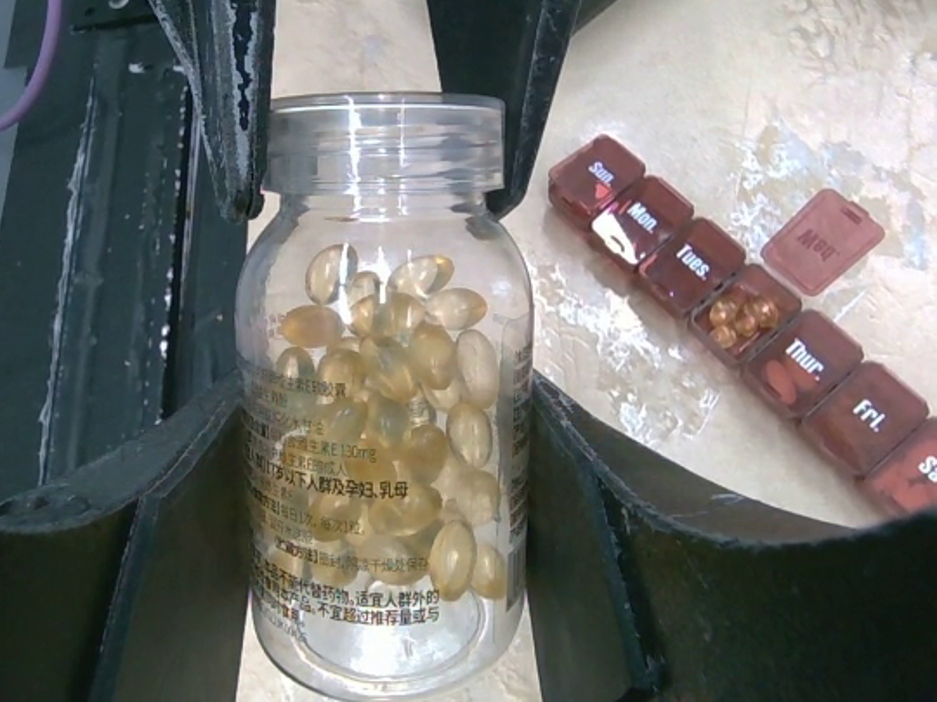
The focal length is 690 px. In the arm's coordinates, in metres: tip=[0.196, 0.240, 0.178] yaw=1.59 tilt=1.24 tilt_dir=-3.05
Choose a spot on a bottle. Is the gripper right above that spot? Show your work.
Bottle: pixel (384, 311)
Going straight down, the gripper lands at: (389, 378)
Error right in the image ~ 0.011 m
Error up in the image ~ -0.004 m
Image right, in the arm's axes = (cos(yaw), sin(yaw)) = (cos(1.59), sin(1.59)) = (-0.019, 1.000)
Image up, in the arm's axes = (-sin(yaw), cos(yaw)) = (-1.000, -0.019)
Move = error right * image right + error up * image up = 0.011 * (-0.019, 1.000) + (-0.004) * (-1.000, -0.019) = (0.004, 0.011) m
New position = tip + move = (0.196, 0.240) + (0.004, 0.011) = (0.200, 0.251) m
Length of the move = sqrt(0.004**2 + 0.011**2) = 0.012 m
Lined up (within 0.02 m)? 0.012 < 0.02, so yes
